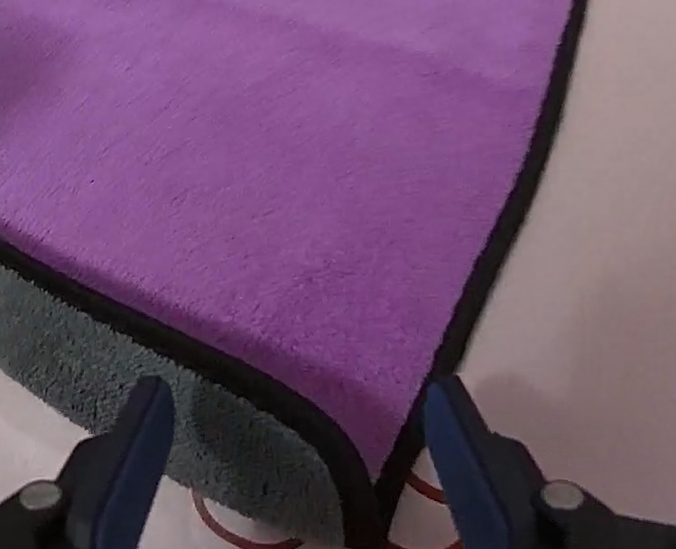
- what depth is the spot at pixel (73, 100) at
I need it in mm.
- approximately 195 mm
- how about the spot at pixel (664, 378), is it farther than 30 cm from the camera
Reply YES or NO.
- NO
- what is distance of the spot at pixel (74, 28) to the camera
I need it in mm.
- approximately 211 mm
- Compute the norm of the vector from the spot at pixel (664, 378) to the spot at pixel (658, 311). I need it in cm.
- approximately 2.1 cm
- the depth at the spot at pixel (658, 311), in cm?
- approximately 15.4 cm
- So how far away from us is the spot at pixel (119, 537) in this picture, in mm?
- approximately 76 mm
